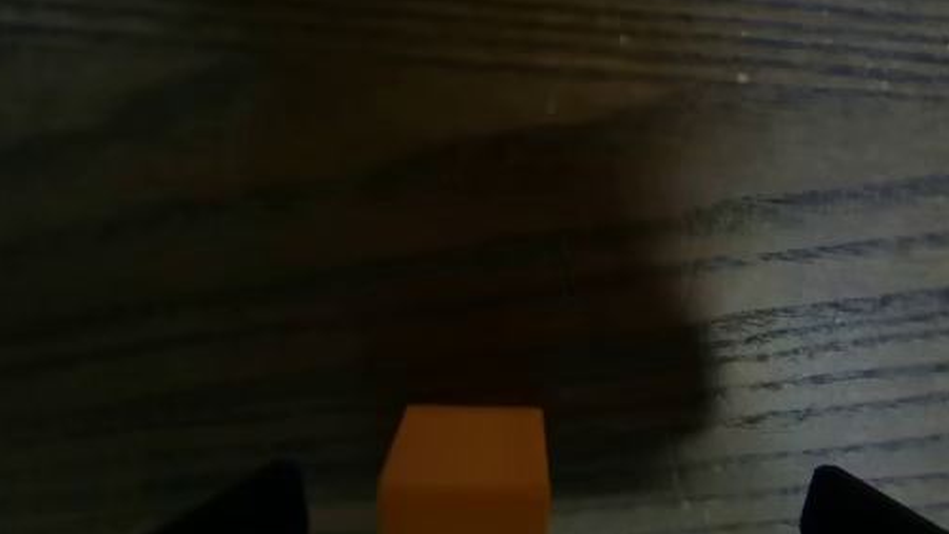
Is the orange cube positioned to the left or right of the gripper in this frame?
Left
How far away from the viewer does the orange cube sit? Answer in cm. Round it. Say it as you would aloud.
Eight centimetres
